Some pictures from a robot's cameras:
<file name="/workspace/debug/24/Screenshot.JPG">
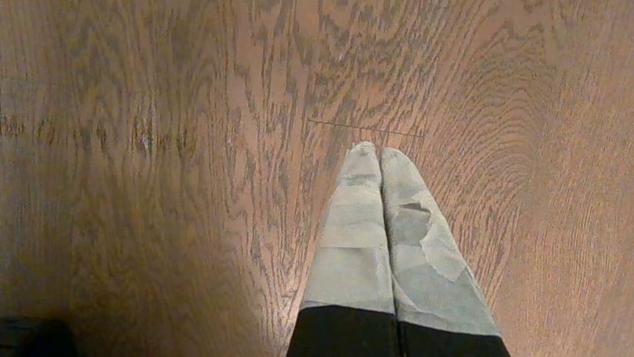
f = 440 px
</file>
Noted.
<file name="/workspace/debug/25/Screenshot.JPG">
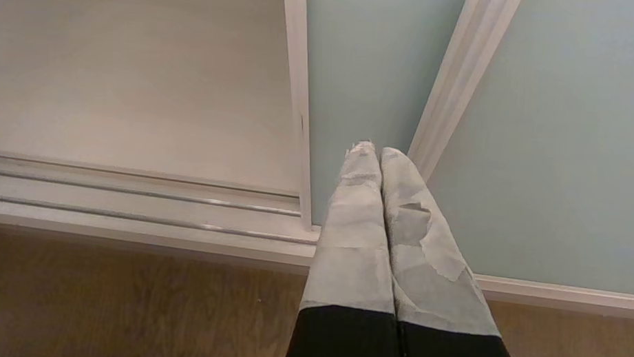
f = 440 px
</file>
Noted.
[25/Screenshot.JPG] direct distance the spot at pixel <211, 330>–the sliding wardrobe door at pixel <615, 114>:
0.586m.
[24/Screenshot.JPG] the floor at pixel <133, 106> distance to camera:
0.502m.
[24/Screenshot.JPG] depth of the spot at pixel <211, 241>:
0.542m.
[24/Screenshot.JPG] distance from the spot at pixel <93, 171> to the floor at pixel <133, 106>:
0.094m.
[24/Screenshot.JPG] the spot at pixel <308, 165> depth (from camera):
0.514m.
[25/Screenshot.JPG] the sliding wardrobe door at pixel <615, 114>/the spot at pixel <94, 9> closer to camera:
The sliding wardrobe door at pixel <615, 114>.
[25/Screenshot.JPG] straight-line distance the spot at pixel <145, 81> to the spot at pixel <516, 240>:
0.632m.
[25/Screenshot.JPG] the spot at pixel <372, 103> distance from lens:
0.355m.
